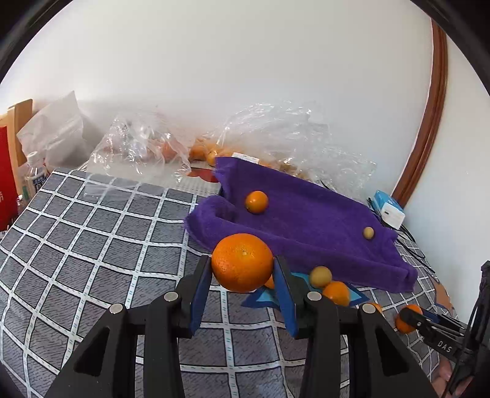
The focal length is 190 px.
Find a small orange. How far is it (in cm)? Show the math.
Location: (256, 200)
Edges: (245, 202), (268, 202)
Apparent size = 268 − 245 = 23 px
True size ≈ 3.4 cm
Distance from the camera = focal length × true size / apparent size = 190 × 3.4 / 23 = 28.1 cm
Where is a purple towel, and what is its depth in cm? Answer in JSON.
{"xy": [310, 224], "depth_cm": 29.6}
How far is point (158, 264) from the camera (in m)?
0.161
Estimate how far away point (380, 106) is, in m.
0.402
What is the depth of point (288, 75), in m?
0.371
